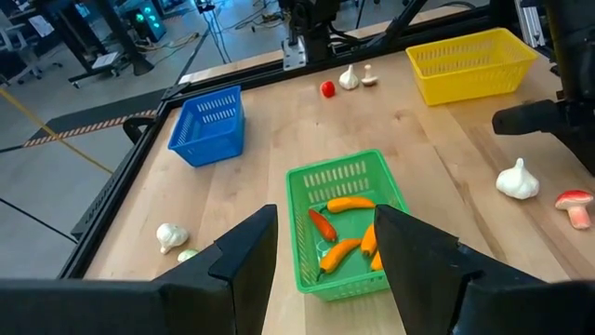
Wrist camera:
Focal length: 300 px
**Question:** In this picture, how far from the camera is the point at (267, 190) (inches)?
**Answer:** Approx. 17 in

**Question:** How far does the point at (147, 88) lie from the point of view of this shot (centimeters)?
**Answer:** Approx. 321 cm

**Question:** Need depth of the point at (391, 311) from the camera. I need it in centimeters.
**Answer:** Approx. 27 cm

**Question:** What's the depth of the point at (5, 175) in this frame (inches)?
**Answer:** Approx. 103 in

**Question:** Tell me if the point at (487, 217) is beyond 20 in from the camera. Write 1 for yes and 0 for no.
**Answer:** 0

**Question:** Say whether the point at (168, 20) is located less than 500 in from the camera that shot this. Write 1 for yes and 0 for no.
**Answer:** 1

